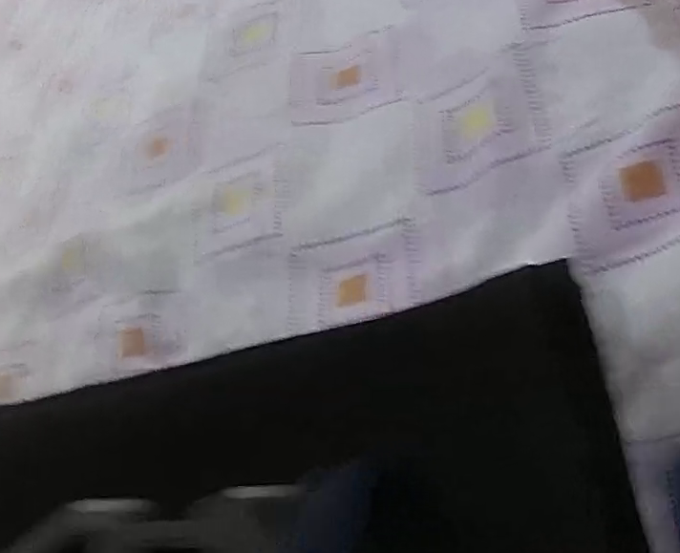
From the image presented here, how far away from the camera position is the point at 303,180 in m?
0.227

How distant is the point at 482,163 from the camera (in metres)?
0.192

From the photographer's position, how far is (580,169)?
6.81 inches

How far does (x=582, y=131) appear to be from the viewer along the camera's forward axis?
0.178 meters

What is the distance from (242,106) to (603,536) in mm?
198

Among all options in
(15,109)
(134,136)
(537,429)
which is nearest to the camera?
(537,429)

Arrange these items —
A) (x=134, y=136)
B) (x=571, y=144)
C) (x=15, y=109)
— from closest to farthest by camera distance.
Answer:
(x=571, y=144) → (x=134, y=136) → (x=15, y=109)

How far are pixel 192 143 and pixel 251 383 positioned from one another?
11.8cm

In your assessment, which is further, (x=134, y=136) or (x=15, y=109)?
(x=15, y=109)

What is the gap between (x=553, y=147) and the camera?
18.1cm

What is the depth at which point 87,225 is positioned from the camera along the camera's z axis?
11.06 inches

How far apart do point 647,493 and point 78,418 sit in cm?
16.6

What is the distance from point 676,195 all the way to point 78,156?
0.256m

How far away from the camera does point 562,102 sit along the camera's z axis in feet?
0.607

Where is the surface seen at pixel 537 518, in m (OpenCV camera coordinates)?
(0.038, 0.049, 0.132)

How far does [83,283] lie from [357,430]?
0.502ft

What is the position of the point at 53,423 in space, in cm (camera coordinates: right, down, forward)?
(-9.5, 4.6, 21.5)

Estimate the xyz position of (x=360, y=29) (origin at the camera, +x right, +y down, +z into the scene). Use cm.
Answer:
(0.4, -8.8, 24.5)

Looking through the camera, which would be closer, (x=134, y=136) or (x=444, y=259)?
(x=444, y=259)

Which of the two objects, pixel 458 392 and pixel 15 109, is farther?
pixel 15 109

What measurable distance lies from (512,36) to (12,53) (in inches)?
13.81

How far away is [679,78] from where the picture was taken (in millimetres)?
166

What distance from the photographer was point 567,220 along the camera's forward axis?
0.170 m
